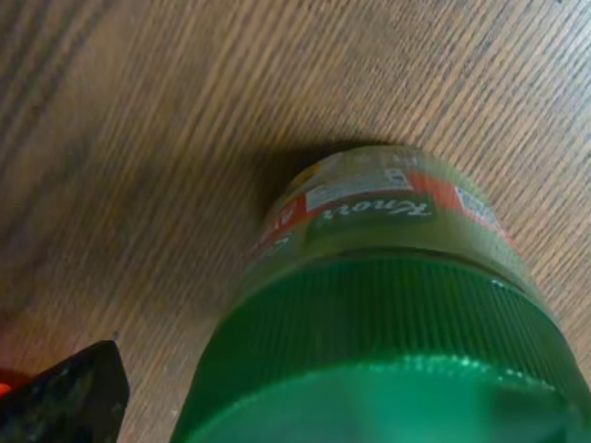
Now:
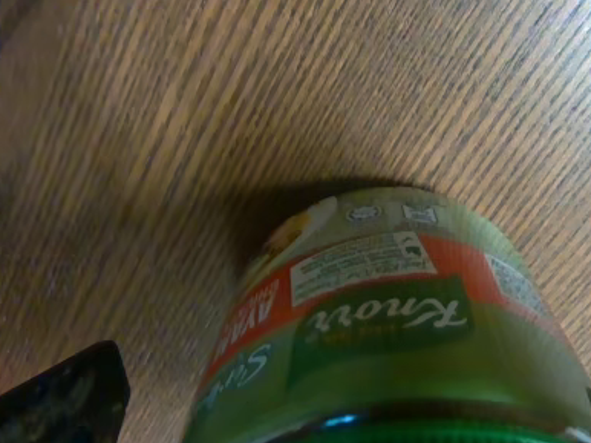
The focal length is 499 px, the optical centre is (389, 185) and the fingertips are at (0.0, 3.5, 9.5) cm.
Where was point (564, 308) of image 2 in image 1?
[533, 257]
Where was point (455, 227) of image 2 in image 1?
[432, 168]
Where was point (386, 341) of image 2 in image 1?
[374, 220]
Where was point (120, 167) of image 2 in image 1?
[171, 131]
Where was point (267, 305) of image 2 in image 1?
[288, 215]
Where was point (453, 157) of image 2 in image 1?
[436, 123]
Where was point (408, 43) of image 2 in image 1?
[398, 32]
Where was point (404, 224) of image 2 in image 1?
[393, 164]
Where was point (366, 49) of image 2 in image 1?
[365, 36]
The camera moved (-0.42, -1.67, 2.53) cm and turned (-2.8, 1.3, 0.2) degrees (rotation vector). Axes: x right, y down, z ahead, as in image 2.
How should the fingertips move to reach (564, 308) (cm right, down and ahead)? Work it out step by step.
In image 1: (533, 257)
Lens distortion: small
Without the rotation = (533, 257) rotated by (2.8, -1.3, -0.2) degrees = (520, 231)
Shift in y = 231 - 308 = -77 px
Pixels from centre = 231 - 185 = 46 px
Depth = (focal length * move down - pixels from centre * move ahead) / shift = (499 * (-1.67) - 46 * 2.53) / (-77) = (-833.33 - 116.38) / (-77) = -949.71 / (-77) = 12.3 cm
Right of the camera = (x - centre x) * depth / focal length = (564 - 389) * 12.3 / 499 = 4.3 cm
Down from the camera = (y - centre y) * depth / focal length = (308 - 185) * 12.3 / 499 = 3.0 cm
From the fingertips = (right, down, depth) - fingertips = (4.3, 3.0, 12.3) - (0.0, 3.5, 9.5) = (4.3, -0.5, 2.8) cm
Is that point where the fingertips would close? no
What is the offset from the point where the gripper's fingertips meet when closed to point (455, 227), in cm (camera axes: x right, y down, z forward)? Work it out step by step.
In image 1: (432, 168)
Lens distortion: small
Without the rotation = (432, 168) rotated by (2.8, -1.3, -0.2) degrees = (421, 143)
Shift in y = 143 - 227 = -84 px
Pixels from centre = 143 - 185 = -42 px
Depth = (focal length * move down - pixels from centre * move ahead) / shift = (499 * (-1.67) - (-42) * 2.53) / (-84) = (-833.33 - (-106.26)) / (-84) = -727.07 / (-84) = 8.7 cm
Right of the camera = (x - centre x) * depth / focal length = (455 - 389) * 8.7 / 499 = 1.2 cm
Down from the camera = (y - centre y) * depth / focal length = (227 - 185) * 8.7 / 499 = 0.7 cm
From the fingertips = (right, down, depth) - fingertips = (1.2, 0.7, 8.7) - (0.0, 3.5, 9.5) = (1.2, -2.8, -0.8) cm
Is that point where the fingertips would close? no
